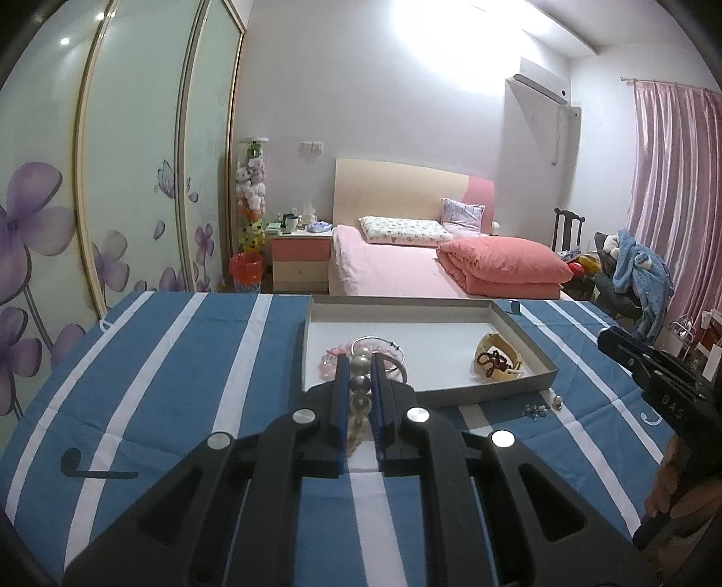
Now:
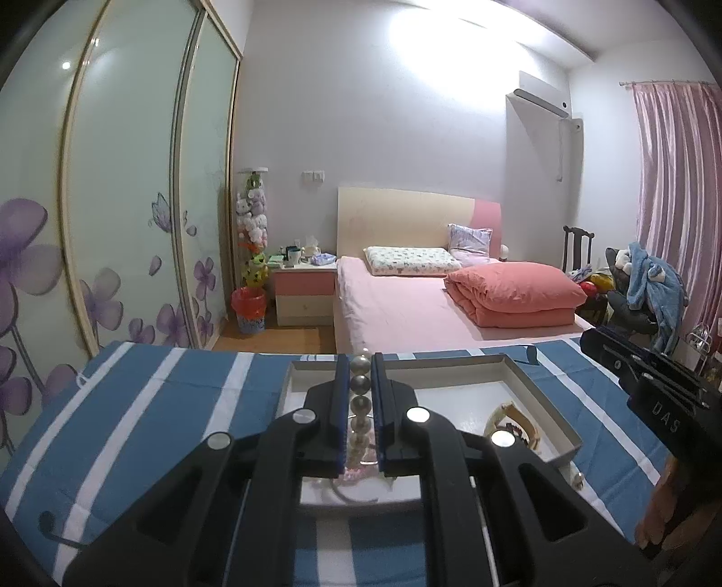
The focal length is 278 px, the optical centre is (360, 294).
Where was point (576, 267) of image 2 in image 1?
[565, 247]
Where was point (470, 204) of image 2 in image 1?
[465, 181]
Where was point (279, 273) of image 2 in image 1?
[276, 240]
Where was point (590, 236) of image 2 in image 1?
[581, 220]
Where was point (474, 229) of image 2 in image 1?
[467, 204]
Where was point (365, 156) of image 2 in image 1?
[364, 129]
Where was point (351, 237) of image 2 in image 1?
[347, 207]
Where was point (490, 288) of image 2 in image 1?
[480, 258]
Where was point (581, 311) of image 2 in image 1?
[568, 290]
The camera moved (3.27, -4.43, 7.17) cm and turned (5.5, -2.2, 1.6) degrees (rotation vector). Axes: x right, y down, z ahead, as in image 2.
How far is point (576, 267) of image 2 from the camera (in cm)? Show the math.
Match in image 1: (565, 247)
Lens distortion: too large to triangulate
Depth ~ 205.7 cm
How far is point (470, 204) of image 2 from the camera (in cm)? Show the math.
Match in image 1: (465, 181)
Lens distortion: too large to triangulate
Depth ~ 217.7 cm
